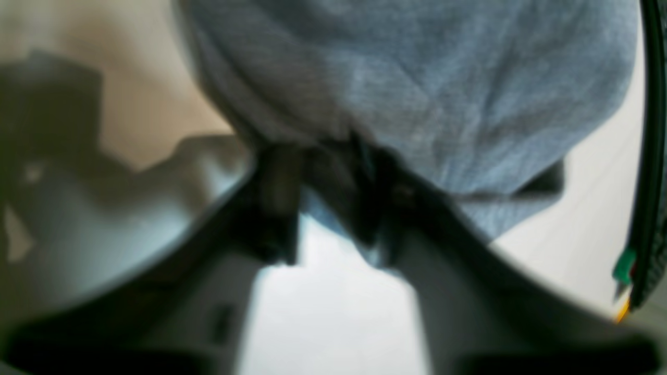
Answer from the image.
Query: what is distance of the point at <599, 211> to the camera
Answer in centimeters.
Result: Approximately 30.2 cm.
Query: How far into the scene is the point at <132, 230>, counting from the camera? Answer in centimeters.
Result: Looks like 11.1 cm.
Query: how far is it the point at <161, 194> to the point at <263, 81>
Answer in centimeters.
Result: Close to 6.0 cm.
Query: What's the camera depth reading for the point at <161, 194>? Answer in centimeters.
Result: It's roughly 11.2 cm from the lens.
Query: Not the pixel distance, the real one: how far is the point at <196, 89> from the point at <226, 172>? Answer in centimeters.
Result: It comes to 3.2 cm.
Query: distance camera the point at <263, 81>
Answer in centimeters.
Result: 10.5 cm or so.
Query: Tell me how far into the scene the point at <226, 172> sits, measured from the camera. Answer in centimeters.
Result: The camera is 11.2 cm from the point at <226, 172>.
